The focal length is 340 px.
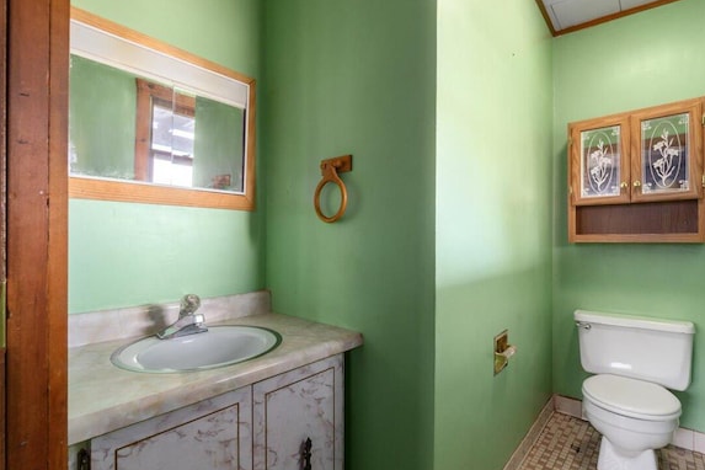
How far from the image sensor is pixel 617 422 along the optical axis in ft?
4.82

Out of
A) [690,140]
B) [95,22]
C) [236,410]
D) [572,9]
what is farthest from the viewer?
[572,9]

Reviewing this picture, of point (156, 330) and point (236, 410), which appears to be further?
point (156, 330)

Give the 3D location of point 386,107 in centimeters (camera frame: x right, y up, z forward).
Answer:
(12, 44, 118)

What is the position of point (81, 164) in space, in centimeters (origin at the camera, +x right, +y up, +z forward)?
(-86, 22, 113)

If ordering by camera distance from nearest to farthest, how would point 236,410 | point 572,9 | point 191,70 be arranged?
1. point 236,410
2. point 191,70
3. point 572,9

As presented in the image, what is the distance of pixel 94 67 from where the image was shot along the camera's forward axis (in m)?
1.16

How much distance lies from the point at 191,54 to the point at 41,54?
1.04 m

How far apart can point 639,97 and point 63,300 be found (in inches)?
105

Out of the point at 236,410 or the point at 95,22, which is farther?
the point at 95,22

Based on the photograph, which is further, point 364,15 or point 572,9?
point 572,9

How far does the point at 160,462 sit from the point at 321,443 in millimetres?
508

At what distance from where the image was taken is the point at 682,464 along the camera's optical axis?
165 centimetres

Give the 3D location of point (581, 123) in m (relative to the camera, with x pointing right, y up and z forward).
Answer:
(1.37, 0.66, 2.00)

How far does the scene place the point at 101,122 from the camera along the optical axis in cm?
117

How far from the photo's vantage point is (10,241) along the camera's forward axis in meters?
0.46

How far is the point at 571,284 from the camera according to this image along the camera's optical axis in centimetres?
212

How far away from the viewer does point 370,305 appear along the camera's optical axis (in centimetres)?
121

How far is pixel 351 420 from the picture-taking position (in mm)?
1256

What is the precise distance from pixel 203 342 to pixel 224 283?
0.97 ft

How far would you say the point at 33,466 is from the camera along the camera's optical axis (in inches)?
18.7

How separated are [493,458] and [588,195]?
5.06 ft

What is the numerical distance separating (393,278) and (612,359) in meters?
1.59
